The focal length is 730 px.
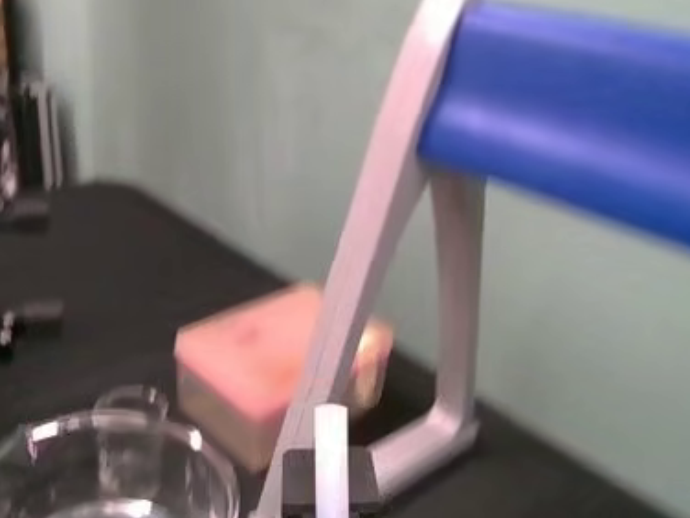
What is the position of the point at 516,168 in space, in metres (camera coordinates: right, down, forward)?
(0.066, -0.036, 0.287)

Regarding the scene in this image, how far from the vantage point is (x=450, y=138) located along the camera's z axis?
30.5 cm

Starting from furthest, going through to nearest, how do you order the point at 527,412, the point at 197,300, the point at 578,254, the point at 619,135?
the point at 527,412, the point at 578,254, the point at 197,300, the point at 619,135

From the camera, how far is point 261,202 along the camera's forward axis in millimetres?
1119

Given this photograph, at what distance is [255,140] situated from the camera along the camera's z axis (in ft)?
3.579

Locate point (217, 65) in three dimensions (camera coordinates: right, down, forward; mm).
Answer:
(-202, -308, 1118)

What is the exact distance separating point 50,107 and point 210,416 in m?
1.328

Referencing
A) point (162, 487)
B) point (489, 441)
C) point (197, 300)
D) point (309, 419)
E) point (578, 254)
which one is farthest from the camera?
point (578, 254)

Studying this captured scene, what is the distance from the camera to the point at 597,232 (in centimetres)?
72.1

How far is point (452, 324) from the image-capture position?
0.416 meters

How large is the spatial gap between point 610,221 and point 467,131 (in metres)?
0.068

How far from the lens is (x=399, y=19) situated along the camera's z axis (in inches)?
32.46

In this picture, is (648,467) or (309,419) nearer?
(309,419)

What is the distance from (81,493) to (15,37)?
101.3 cm

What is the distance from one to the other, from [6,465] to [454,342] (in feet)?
0.821

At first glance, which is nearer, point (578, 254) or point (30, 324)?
point (30, 324)

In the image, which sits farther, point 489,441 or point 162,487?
point 489,441

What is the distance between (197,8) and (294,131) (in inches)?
11.49

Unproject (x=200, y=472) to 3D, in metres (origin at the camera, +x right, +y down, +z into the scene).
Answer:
(-0.054, 0.080, 0.272)

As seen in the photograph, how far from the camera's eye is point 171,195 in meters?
1.334

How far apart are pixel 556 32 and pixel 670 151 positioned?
2.49 inches

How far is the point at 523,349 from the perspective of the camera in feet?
2.701

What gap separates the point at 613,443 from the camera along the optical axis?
773 millimetres
